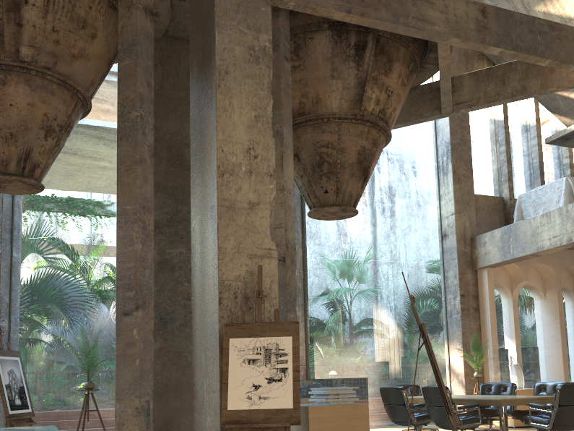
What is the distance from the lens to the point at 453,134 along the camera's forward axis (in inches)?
570

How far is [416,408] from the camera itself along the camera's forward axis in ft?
29.0

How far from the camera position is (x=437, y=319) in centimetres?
5495

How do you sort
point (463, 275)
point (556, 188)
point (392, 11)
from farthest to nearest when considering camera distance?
point (463, 275) > point (556, 188) > point (392, 11)

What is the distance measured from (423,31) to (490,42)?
3.77 feet

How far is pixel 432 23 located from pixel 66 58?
16.1ft

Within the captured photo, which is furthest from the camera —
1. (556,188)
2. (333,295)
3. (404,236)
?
(404,236)

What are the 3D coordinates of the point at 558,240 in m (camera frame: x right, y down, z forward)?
(5.00, 0.46, 11.62)

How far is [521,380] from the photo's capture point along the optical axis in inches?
1804

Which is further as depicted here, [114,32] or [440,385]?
[114,32]

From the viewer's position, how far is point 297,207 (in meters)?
13.0

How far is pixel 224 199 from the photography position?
6.39m

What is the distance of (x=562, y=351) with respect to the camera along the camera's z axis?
1380 centimetres

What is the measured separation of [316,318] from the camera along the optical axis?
50585 millimetres

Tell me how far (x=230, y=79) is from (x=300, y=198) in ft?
21.6

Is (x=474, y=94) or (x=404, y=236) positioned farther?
(x=404, y=236)

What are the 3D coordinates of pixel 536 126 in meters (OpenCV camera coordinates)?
(5.93, -2.09, 15.37)

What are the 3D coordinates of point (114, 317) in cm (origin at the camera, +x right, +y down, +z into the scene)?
(-1138, 667, 4155)

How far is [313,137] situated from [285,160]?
157cm

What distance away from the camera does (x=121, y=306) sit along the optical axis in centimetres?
727

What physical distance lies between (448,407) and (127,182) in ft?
14.5

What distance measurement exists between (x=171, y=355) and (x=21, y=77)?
4.32 m

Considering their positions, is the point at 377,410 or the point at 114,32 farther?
the point at 377,410
